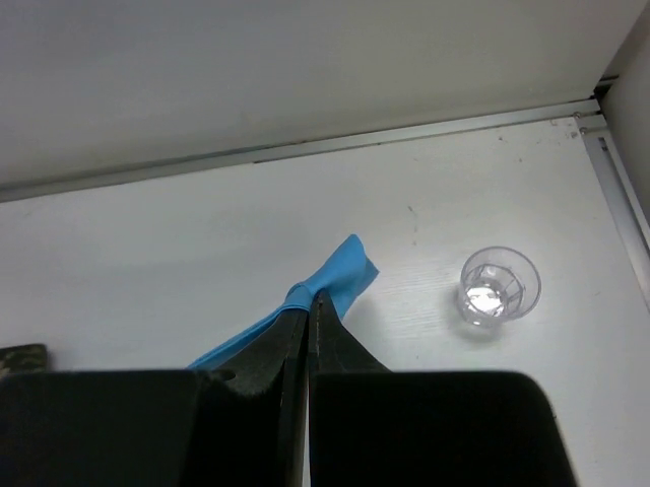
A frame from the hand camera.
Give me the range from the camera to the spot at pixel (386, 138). ~24.8 inches.
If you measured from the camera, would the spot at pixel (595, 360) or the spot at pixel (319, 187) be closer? The spot at pixel (595, 360).
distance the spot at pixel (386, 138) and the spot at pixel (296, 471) ~23.8 inches.
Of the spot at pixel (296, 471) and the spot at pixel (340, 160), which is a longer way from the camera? The spot at pixel (340, 160).
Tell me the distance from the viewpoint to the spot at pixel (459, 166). ~23.2 inches.
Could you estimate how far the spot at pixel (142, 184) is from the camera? ~26.1 inches.
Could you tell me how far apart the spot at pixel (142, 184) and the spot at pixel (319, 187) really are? ~11.8 inches.
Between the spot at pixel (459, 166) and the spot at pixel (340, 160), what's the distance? ~7.0 inches.
